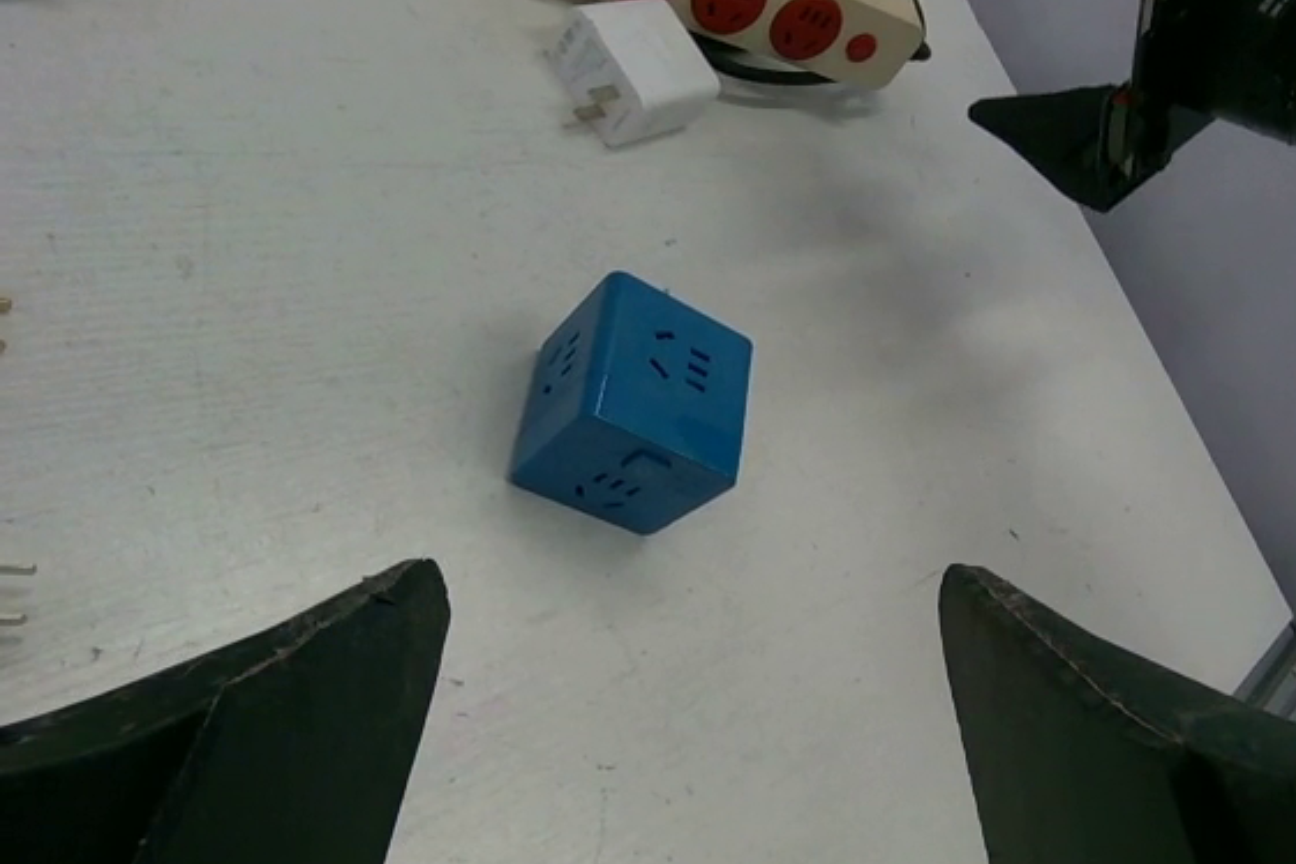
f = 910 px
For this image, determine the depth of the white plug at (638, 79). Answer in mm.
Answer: 381 mm
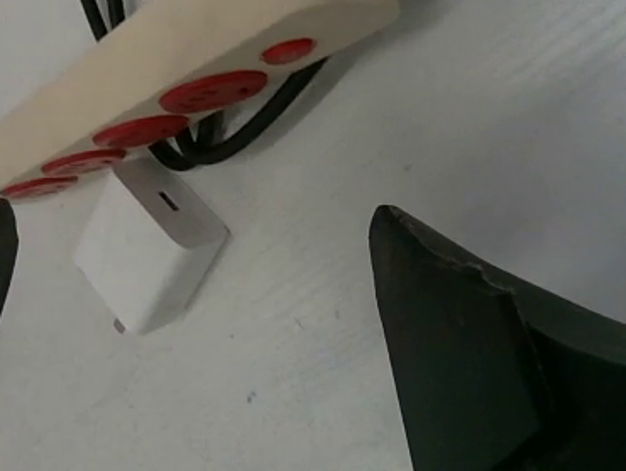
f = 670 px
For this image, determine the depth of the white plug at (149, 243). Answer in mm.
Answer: 271 mm
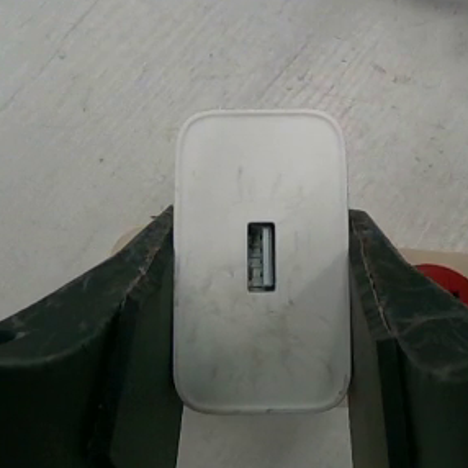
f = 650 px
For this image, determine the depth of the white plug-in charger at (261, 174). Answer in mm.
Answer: 119 mm
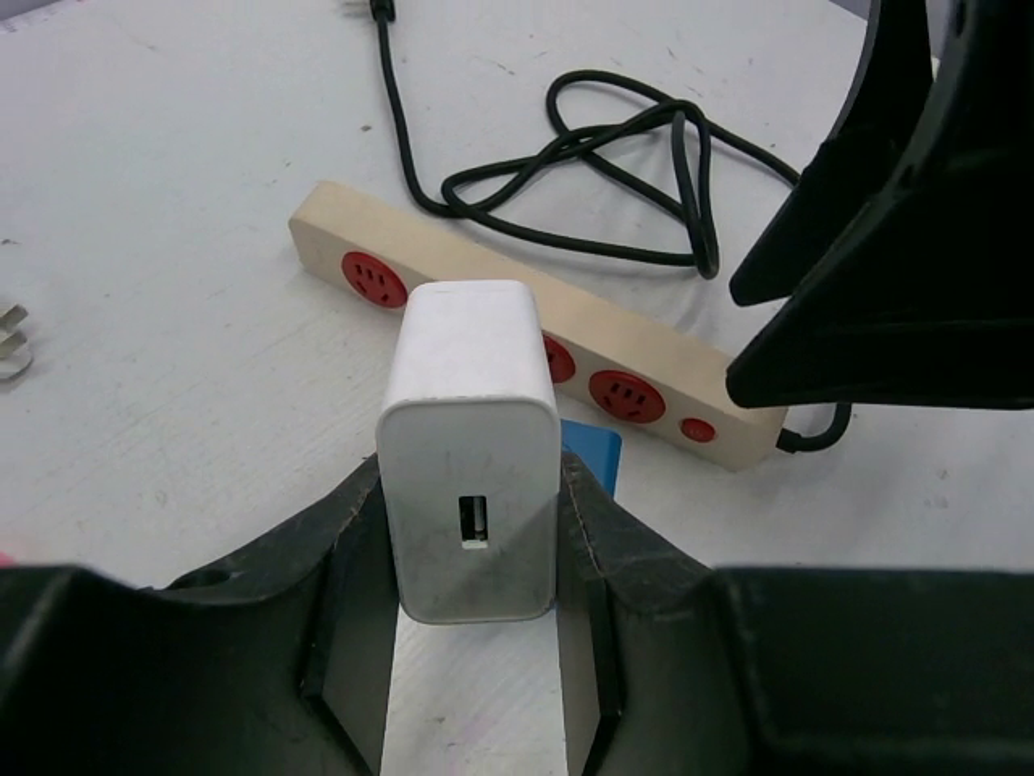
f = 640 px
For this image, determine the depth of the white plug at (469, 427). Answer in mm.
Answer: 108 mm
